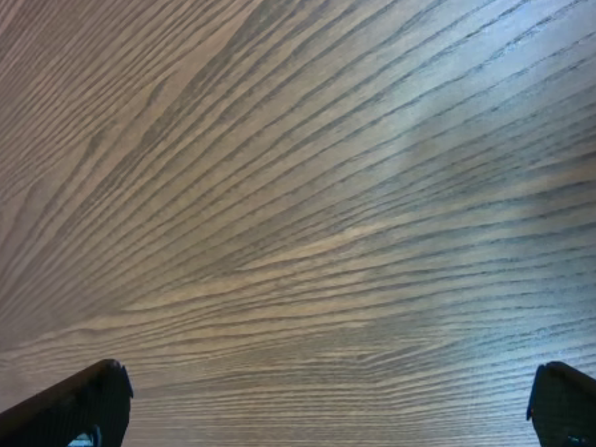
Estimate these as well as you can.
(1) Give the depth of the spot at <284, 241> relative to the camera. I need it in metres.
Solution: The camera is 0.251 m from the spot at <284, 241>.
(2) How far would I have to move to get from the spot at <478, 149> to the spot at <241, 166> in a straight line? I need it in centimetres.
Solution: Somewhere around 12.9 cm.
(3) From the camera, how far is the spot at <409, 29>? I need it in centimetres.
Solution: It's roughly 18.0 cm from the lens.
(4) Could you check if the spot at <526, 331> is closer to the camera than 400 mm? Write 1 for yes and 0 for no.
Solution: 1
